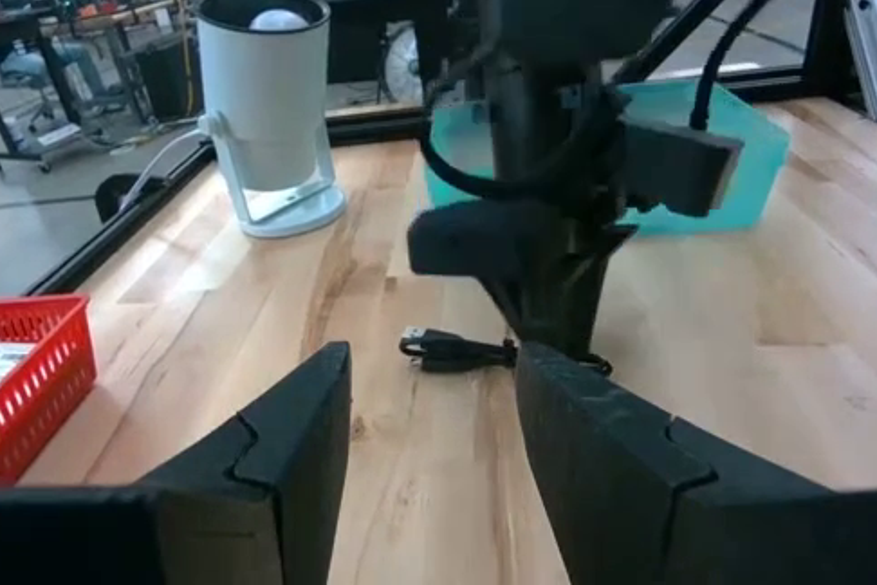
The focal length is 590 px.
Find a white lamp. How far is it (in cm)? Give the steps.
Pixel: (262, 24)
Edge pixels: (200, 117), (324, 106)
Span in the image = √((324 - 200)² + (117 - 106)²) = 124 px
Actual span ≈ 12.9 cm
Depth = focal length × actual span / span in the image = 590 × 12.9 / 124 = 61.4 cm
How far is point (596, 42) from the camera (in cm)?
25.0
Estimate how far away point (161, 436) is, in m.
0.41
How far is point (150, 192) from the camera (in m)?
0.83
